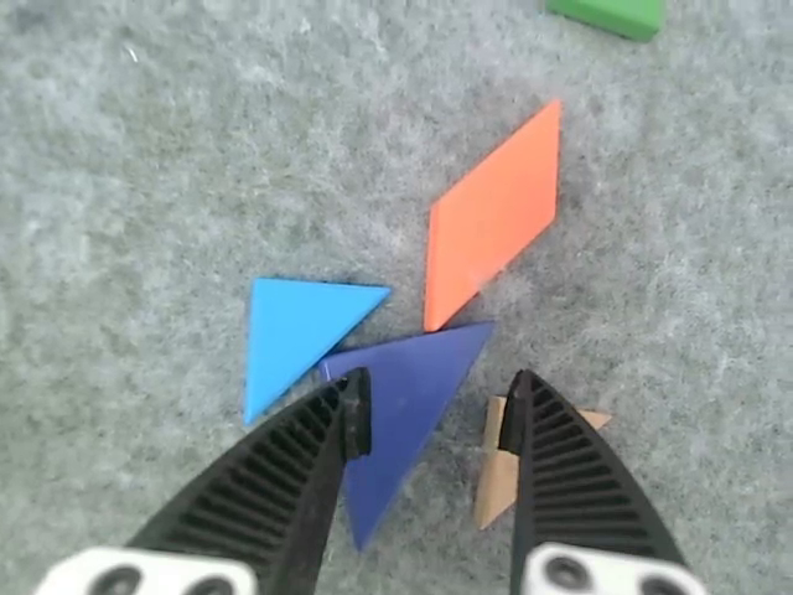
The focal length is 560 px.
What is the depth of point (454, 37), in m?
0.160
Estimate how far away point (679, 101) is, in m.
0.181
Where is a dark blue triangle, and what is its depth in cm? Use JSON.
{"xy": [402, 396], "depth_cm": 14.3}
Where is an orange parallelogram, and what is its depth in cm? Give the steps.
Location: (492, 216)
Edges: (459, 180), (523, 249)
Apparent size = sqrt((523 - 459)^2 + (249 - 180)^2) = 94 px
Actual size ≈ 2.6 cm
Depth = focal length * actual size / apparent size = 560 * 2.6 / 94 = 15.5 cm
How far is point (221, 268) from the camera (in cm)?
14.0
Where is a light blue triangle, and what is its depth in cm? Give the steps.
Location: (290, 335)
Edges: (251, 285), (319, 359)
Apparent size = sqrt((319 - 251)^2 + (359 - 285)^2) = 100 px
Actual size ≈ 2.4 cm
Depth = focal length * actual size / apparent size = 560 * 2.4 / 100 = 13.4 cm
